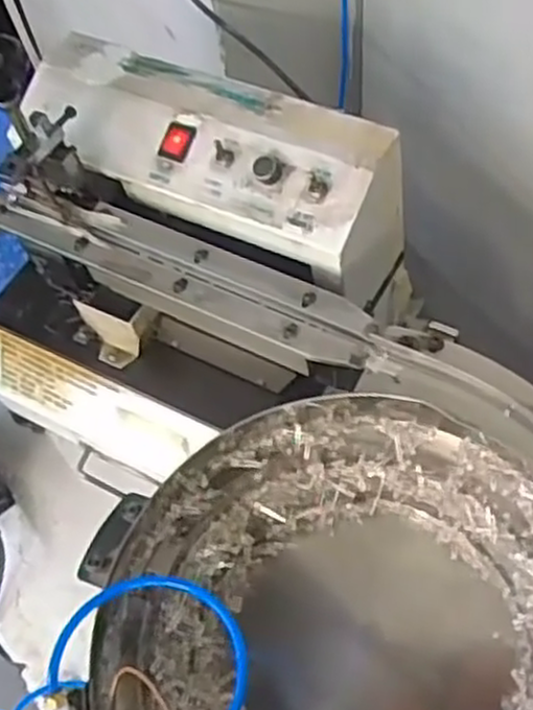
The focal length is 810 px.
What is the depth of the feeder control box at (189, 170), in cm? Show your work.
Edge pixels: (35, 69), (402, 242)
Actual size ~ 35.7 cm
Size in the image = sqrt((402 - 35)**2 + (242 - 69)**2) = 406 px
Distance from the camera = focal length * actual size / size in the image = 810 * 35.7 / 406 = 71.2 cm
